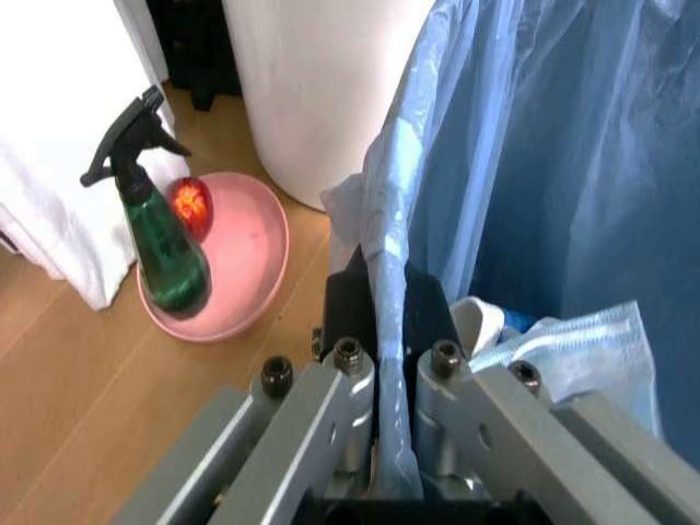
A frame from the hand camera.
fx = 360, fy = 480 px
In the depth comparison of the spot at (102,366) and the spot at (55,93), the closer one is the spot at (55,93).
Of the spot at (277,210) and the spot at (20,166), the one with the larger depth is the spot at (277,210).
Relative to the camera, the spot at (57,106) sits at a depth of thirty-seven centimetres.
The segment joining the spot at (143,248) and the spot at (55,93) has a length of fourteen centimetres.
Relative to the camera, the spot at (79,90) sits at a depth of thirty-seven centimetres.
